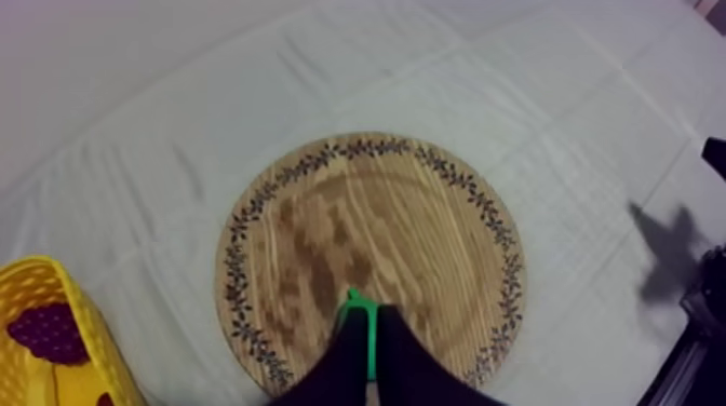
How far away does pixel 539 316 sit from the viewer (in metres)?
0.404

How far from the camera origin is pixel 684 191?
473 millimetres

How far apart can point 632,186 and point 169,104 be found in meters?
0.646

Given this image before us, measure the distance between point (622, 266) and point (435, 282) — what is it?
0.782 ft

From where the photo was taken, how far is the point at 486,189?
458 millimetres

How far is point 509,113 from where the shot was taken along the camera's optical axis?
0.520 m

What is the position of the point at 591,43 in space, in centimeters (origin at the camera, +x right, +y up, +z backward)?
(38.6, 27.6, -59.0)

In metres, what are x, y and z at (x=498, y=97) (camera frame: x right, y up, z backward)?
(0.184, 0.148, -0.532)

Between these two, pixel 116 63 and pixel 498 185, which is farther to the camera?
pixel 116 63

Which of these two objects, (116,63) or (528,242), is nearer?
(528,242)

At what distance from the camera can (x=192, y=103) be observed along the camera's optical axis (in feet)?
1.744

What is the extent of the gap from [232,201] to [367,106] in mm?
207

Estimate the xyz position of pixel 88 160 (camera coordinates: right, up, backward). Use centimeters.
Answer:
(-38.6, 6.6, -49.5)

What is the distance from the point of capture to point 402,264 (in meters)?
0.431

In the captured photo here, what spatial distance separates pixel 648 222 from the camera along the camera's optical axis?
0.454 metres

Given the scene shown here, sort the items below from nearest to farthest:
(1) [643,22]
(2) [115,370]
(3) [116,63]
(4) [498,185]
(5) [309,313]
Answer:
(2) [115,370] < (5) [309,313] < (4) [498,185] < (3) [116,63] < (1) [643,22]

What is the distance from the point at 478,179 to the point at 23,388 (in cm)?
59.7

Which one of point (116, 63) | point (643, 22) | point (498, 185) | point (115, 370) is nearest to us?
point (115, 370)

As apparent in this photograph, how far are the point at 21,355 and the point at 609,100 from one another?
0.872 meters

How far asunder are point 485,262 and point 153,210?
38.9 centimetres

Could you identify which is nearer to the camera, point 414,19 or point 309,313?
point 309,313

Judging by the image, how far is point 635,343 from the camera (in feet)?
1.279

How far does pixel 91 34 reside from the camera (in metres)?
0.553
